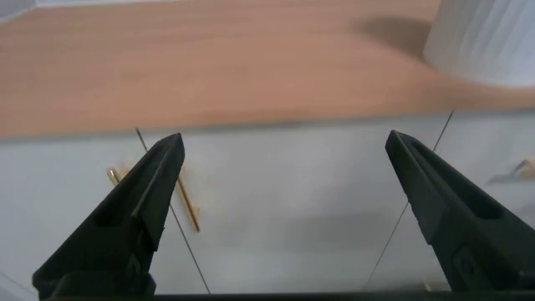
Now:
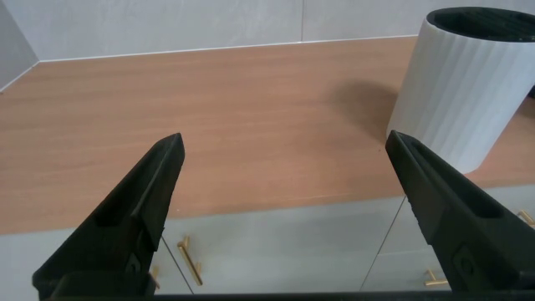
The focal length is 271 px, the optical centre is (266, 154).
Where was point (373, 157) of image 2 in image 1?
[409, 73]
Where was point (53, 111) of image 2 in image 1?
[42, 39]
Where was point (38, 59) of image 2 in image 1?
[36, 2]
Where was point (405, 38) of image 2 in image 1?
out of view
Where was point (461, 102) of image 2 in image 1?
out of view
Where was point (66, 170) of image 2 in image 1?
[43, 81]
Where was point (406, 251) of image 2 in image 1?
hidden
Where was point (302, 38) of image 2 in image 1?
out of view
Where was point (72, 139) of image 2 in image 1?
[57, 58]
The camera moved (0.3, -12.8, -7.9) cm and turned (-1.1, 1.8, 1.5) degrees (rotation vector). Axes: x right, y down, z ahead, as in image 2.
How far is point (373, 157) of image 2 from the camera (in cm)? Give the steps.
Match in image 1: (409, 73)
Lens distortion: small
With the camera's turn undone = (409, 73) rotated by (1.1, -1.8, -1.5) degrees = (397, 65)
Parallax in y = 65 - 157 = -92 px
Pixels from centre = 65 - 154 = -89 px
Depth = (focal length · move down - pixels from centre · move ahead) / parallax = (271 · (-12.8) - (-89) · (-7.9)) / (-92) = (-3468.8 - 703.1) / (-92) = -4171.9 / (-92) = 45.3 cm
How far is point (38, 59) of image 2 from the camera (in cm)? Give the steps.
Match in image 1: (36, 2)
Lens distortion: small
With the camera's turn undone = (36, 2) rotated by (1.1, -1.8, -1.5) degrees = (14, -3)
Parallax in y = -3 - 59 = -62 px
Pixels from centre = -3 - 154 = -157 px
Depth = (focal length · move down - pixels from centre · move ahead) / parallax = (271 · (-12.8) - (-157) · (-7.9)) / (-62) = (-3468.8 - 1240.3) / (-62) = -4709.1 / (-62) = 76.0 cm
